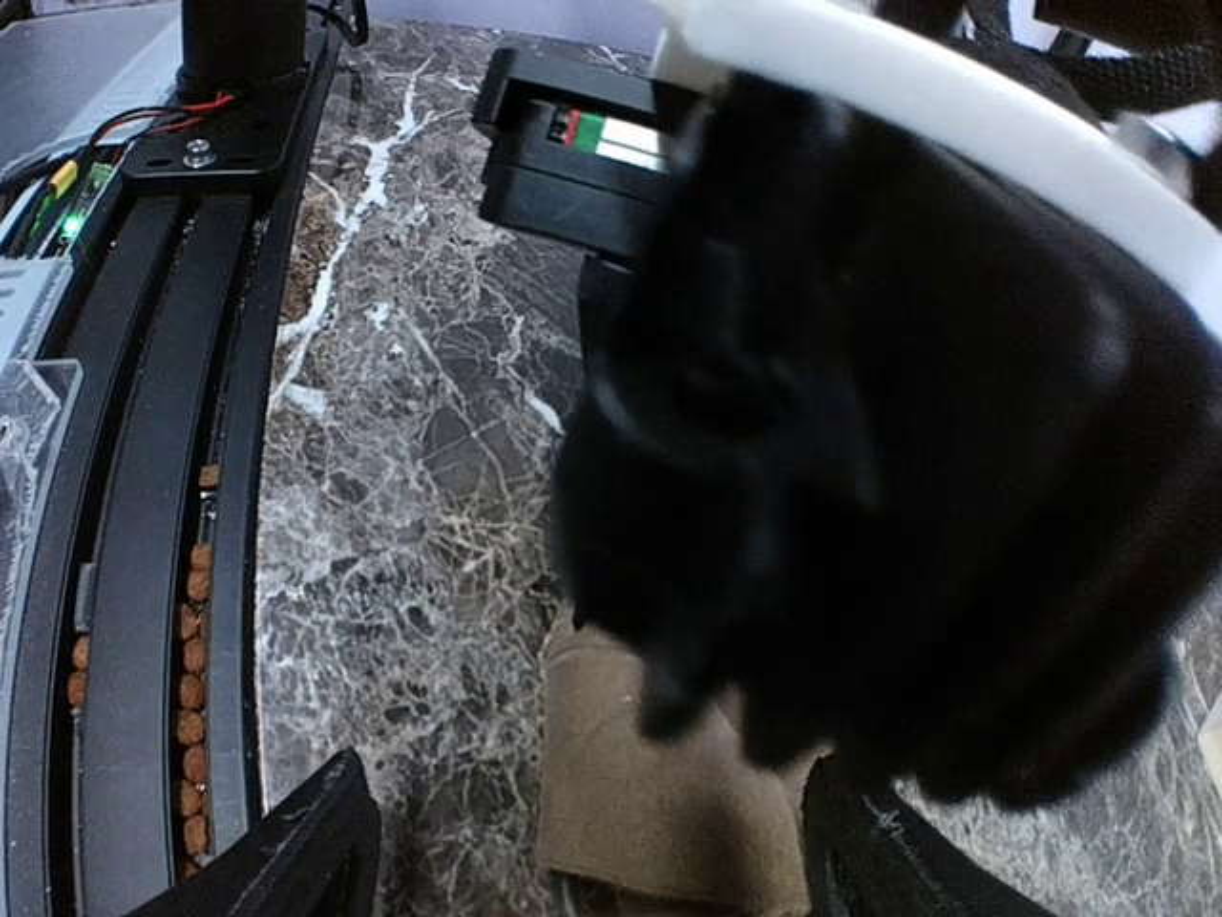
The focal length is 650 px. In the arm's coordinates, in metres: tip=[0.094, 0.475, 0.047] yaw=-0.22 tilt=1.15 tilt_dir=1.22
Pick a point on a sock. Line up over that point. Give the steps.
Sock: at (659, 791)
Where the gripper would land: (569, 807)
Gap right in the picture ≈ 0.015 m
Gap up in the picture ≈ 0.002 m
Picture right, in the arm's axes = (cos(yaw), sin(yaw)) = (cos(-0.22), sin(-0.22)) = (0.976, -0.218)
Picture up, in the arm's axes = (-sin(yaw), cos(yaw)) = (0.218, 0.976)
Move = gap right * picture right + gap up * picture up = 0.015 * (0.976, -0.218) + 0.002 * (0.218, 0.976) = (0.015, -0.001) m
Goal = tip + move = (0.094, 0.475) + (0.015, -0.001) = (0.109, 0.474) m
Distance to move = sqrt(0.015^2 + (-0.001)^2) = 0.015 m
Lined up to begin with (within 0.02 m)? 0.015 < 0.02, so yes
